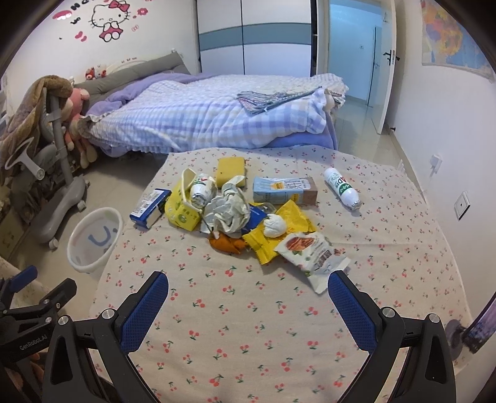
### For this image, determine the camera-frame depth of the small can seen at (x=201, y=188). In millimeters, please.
The small can seen at (x=201, y=188) sits about 315 millimeters away.

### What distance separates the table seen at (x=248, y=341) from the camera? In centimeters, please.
Somewhere near 20.2 centimeters.

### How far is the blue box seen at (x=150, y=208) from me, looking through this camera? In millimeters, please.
The camera is 338 millimeters from the blue box seen at (x=150, y=208).

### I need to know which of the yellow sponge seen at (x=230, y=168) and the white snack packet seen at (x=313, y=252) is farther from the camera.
That's the yellow sponge.

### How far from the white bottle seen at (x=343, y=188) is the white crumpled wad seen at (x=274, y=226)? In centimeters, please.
roughly 18.3 centimeters

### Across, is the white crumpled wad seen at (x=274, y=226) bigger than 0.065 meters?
no

